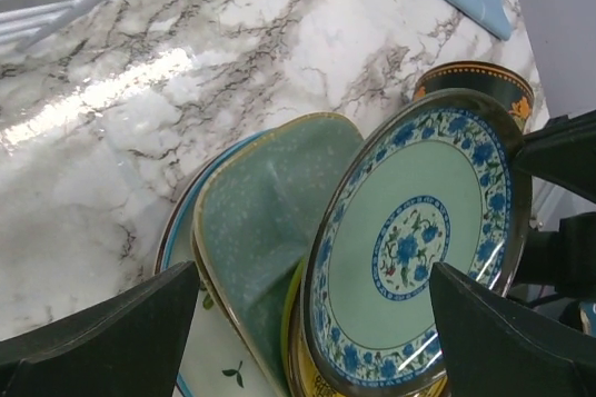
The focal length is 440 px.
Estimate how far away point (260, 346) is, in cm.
21.4
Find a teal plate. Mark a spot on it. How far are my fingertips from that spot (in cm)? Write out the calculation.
Where the fingertips would meet: at (312, 272), depth ≈ 14.9 cm
Teal plate: at (430, 195), depth ≈ 20.8 cm
Ahead = object depth − fingertip depth = 20.8 − 14.9 = 5.9 cm
Right of the fingertips ≈ 5.4 cm
Down from the fingertips ≈ -3.0 cm
Distance = √(ahead² + right² + down²) = √(5.9² + 5.4² + (-3.0)²) = 8.5 cm
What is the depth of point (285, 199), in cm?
24.7
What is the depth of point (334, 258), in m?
0.18
